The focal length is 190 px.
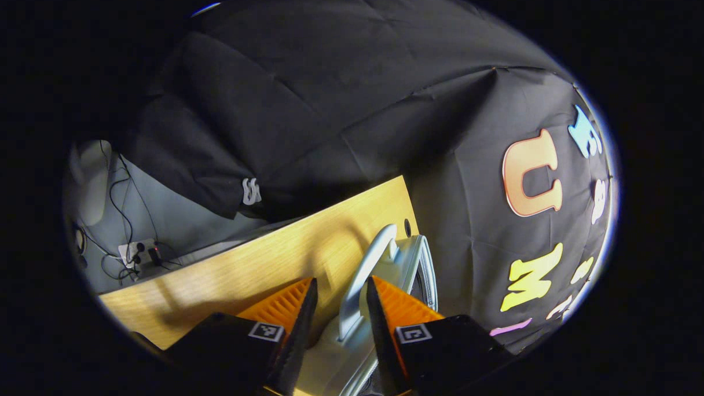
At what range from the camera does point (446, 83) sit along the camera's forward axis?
38.9cm

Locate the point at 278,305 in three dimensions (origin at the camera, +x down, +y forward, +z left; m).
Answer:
(0.069, 0.082, 0.042)

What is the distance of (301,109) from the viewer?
44.3cm

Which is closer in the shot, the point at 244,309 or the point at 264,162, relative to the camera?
the point at 244,309

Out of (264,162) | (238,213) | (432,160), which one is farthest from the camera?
(238,213)

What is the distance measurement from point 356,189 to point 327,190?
0.117m

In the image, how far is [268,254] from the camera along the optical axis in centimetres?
11.2

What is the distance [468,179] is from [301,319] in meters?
0.563

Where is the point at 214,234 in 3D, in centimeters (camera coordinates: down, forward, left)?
(19.0, 68.0, 64.5)

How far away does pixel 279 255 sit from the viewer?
120 millimetres

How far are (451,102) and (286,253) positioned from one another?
589 millimetres

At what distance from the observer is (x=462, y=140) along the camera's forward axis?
1.478 feet

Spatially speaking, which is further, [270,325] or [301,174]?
[301,174]

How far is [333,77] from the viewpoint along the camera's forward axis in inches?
14.29

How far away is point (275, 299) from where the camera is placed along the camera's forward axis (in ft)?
0.294

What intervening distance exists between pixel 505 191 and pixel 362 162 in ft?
1.602

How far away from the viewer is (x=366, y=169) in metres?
0.615

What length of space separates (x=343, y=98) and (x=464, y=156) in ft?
1.274

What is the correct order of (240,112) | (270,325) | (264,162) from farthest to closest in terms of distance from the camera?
(264,162) > (240,112) > (270,325)

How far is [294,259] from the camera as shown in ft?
0.428

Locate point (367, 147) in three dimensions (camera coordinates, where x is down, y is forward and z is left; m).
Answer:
(-0.186, 0.577, -0.050)

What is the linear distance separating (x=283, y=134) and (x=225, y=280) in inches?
21.12

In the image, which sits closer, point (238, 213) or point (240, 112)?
point (240, 112)
